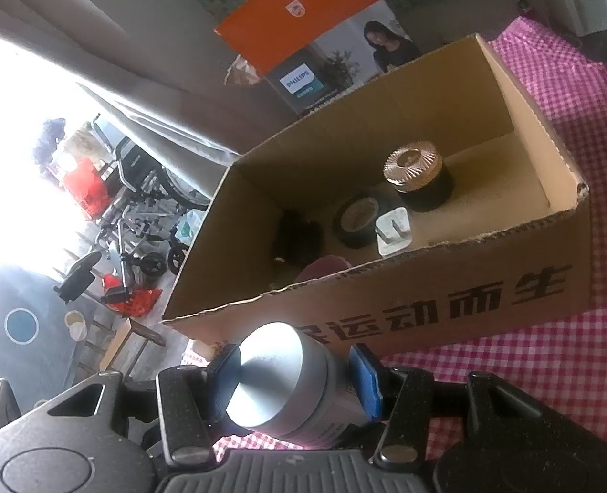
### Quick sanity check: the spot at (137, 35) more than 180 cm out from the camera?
no

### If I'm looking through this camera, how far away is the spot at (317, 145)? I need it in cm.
The spot at (317, 145) sits about 35.4 cm away.

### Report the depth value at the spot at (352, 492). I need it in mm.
Somewhere near 48 mm.

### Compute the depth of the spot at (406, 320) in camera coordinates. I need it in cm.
Around 19.7 cm.

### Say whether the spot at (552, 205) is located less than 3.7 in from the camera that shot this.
no

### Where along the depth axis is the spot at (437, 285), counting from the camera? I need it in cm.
Depth: 16.5 cm.

